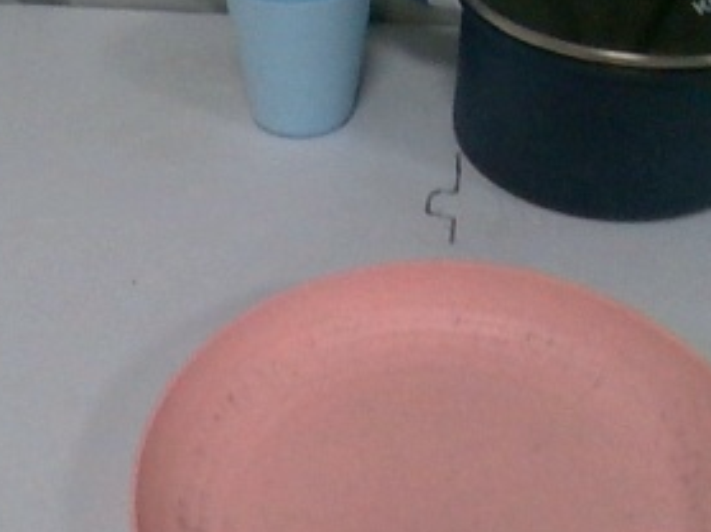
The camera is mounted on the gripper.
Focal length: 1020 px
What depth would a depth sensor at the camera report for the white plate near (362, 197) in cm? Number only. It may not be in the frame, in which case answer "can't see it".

can't see it

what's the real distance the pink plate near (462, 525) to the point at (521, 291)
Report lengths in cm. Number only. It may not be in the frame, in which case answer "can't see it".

11.4

